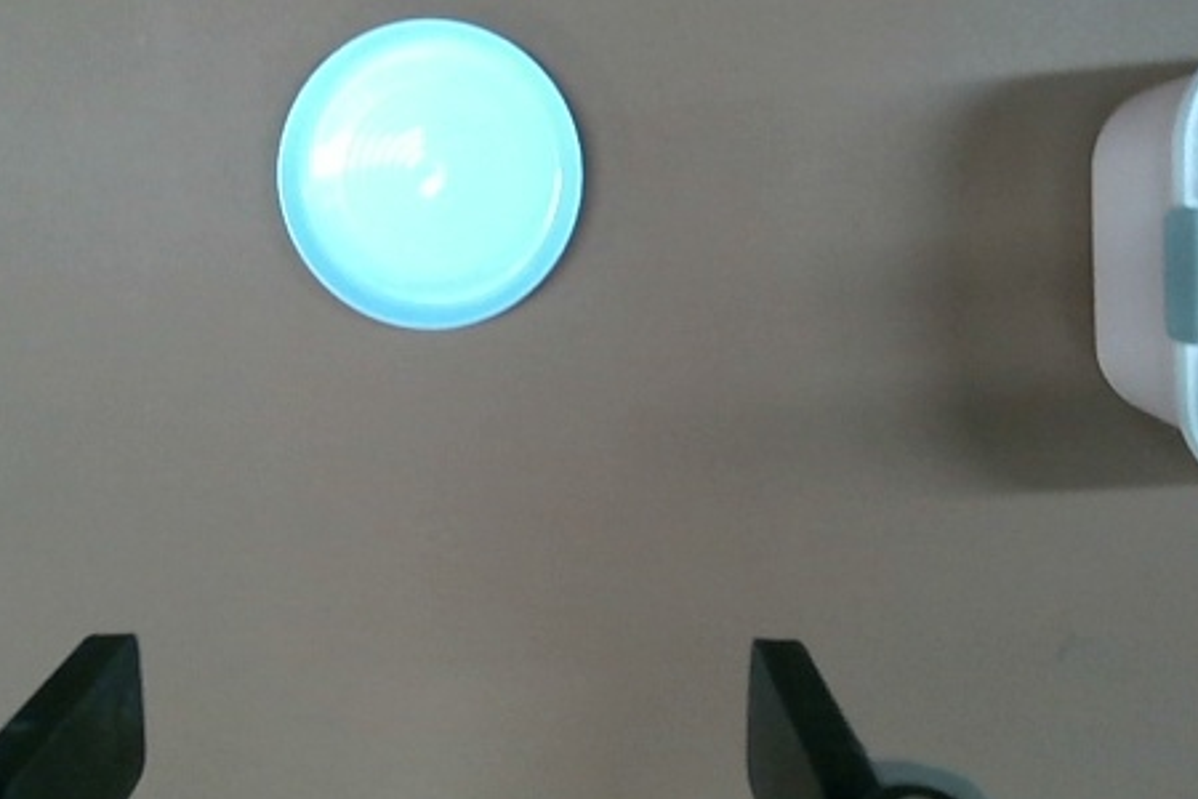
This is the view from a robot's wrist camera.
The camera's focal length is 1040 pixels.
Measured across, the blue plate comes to 18.5 cm.
